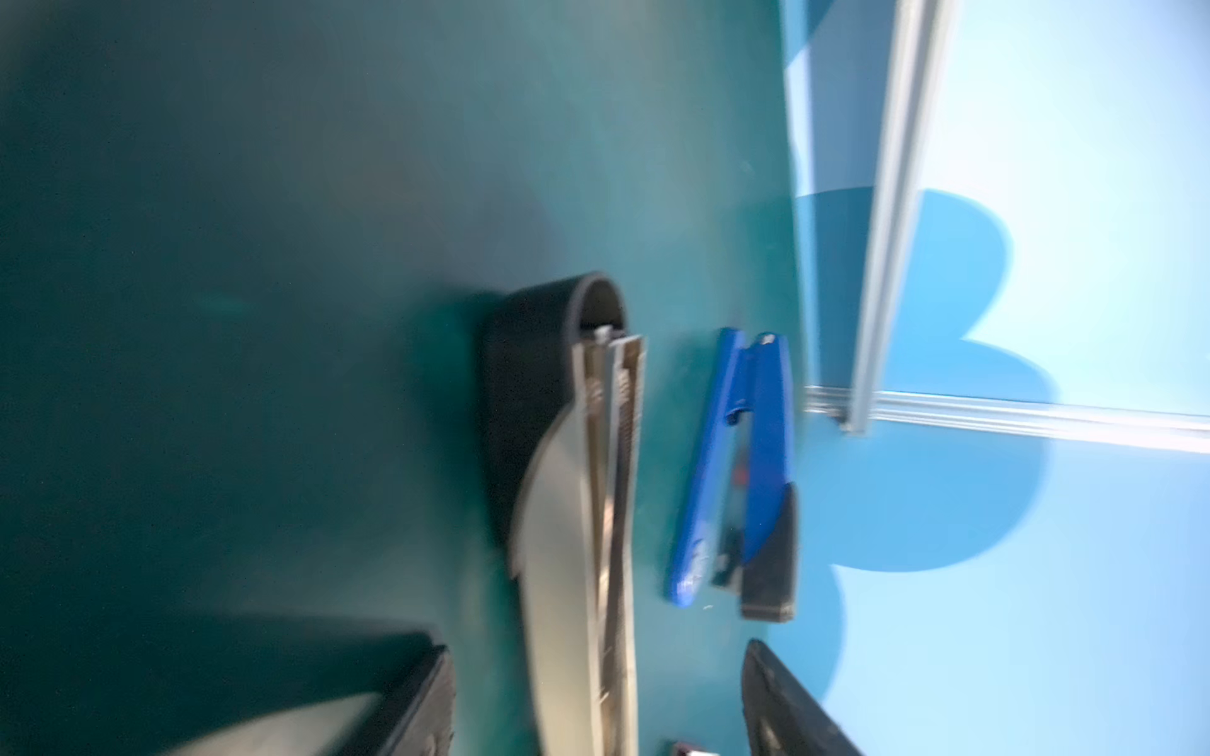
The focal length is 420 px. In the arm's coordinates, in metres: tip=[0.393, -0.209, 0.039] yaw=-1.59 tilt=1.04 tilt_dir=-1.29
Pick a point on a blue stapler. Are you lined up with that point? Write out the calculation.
Blue stapler: at (768, 457)
Where the gripper would land if it went straight down: (560, 645)
Offset right in the picture ≈ 0.158 m
Offset up in the picture ≈ 0.004 m
Picture right, in the arm's axes = (cos(yaw), sin(yaw)) = (cos(-1.59), sin(-1.59)) = (-0.019, -1.000)
Picture up, in the arm's axes = (-sin(yaw), cos(yaw)) = (1.000, -0.019)
Move = offset right · picture right + offset up · picture up = 0.158 · (-0.019, -1.000) + 0.004 · (1.000, -0.019) = (0.001, -0.158) m
New position = tip + move = (0.393, -0.209) + (0.001, -0.158) = (0.394, -0.367) m
Length of the move = √(0.001² + (-0.158)²) = 0.158 m
Lined up (within 0.02 m)? 0.158 ≥ 0.02, so no
